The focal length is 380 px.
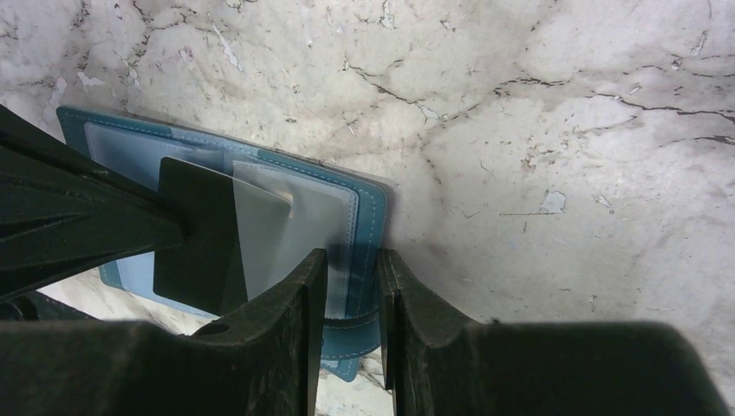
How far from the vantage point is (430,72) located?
4.62 inches

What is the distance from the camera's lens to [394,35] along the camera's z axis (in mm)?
117

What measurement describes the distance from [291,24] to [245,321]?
10.1cm

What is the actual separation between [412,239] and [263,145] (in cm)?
7.1

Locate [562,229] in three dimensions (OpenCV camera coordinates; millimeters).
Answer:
(62, 6, 121)

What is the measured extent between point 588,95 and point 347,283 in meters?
0.109

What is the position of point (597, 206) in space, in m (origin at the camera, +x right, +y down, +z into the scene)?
(0.069, -0.001, 0.114)

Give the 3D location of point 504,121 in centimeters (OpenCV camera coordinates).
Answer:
(4.1, -2.7, 11.5)

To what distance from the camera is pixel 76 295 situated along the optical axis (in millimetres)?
272

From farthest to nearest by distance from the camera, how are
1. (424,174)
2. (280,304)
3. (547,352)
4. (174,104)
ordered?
1. (174,104)
2. (424,174)
3. (280,304)
4. (547,352)

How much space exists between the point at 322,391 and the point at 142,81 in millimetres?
177

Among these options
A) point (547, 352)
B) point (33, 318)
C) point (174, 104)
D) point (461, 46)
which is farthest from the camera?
point (33, 318)

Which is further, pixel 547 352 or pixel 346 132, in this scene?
pixel 346 132

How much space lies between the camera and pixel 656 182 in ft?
0.346

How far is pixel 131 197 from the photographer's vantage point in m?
0.149

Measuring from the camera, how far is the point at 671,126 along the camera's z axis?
9.9 centimetres

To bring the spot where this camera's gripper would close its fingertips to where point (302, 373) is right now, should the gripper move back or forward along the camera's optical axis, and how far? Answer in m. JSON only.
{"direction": "back", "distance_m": 0.059}

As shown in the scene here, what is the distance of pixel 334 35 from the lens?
0.408 ft

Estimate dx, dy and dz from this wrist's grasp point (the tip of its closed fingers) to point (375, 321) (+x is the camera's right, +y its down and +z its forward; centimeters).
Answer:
(0.9, 3.1, 1.6)

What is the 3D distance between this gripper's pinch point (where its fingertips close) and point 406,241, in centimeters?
2.2

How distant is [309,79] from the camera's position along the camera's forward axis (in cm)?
13.4

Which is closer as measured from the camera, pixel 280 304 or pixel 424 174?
pixel 280 304

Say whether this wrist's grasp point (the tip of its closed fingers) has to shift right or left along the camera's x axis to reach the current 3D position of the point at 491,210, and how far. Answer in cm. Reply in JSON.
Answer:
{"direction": "right", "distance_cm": 4.8}

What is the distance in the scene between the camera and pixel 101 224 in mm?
143

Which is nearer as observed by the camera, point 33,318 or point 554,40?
point 554,40

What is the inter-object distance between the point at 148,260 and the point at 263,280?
0.065 meters

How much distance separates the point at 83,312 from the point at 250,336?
29.5 centimetres
